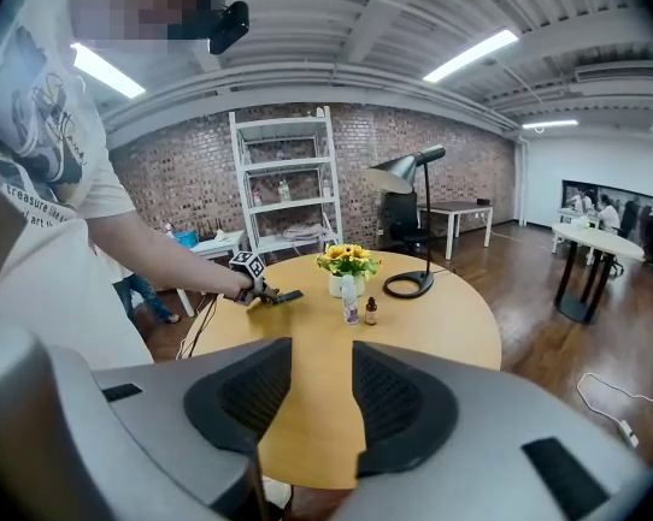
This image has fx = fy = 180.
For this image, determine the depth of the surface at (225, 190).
213.2 centimetres
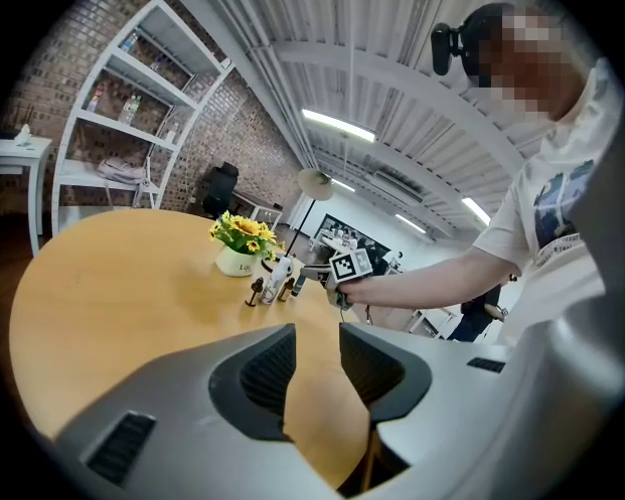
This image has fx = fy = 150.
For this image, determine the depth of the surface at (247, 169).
275.9 centimetres
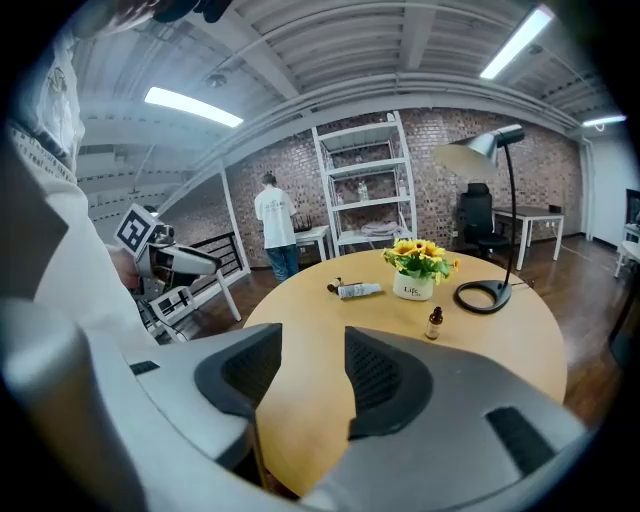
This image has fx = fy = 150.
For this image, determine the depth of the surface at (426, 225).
202.8 centimetres
